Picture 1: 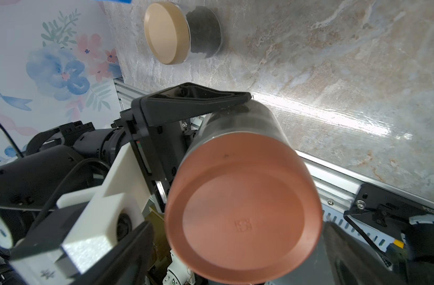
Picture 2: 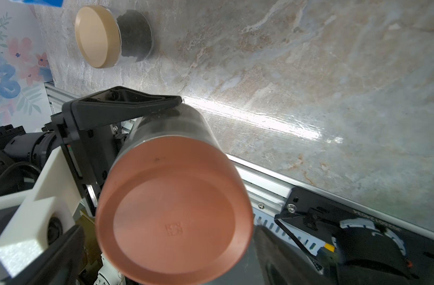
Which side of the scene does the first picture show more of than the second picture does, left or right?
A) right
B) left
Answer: B) left
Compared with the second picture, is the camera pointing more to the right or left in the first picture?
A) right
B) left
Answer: B) left
